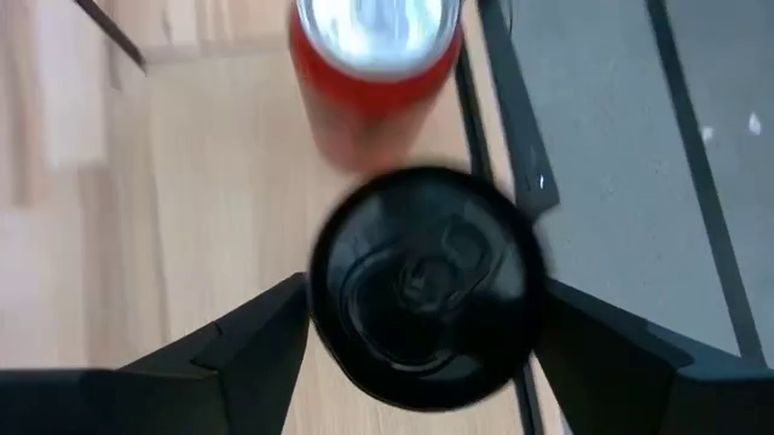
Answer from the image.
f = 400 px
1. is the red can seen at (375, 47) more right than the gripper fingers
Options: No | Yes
No
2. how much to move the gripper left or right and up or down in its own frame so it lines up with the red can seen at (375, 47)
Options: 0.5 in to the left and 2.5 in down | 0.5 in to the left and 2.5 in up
0.5 in to the left and 2.5 in up
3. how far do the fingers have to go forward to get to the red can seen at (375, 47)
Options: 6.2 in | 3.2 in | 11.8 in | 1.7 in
1.7 in
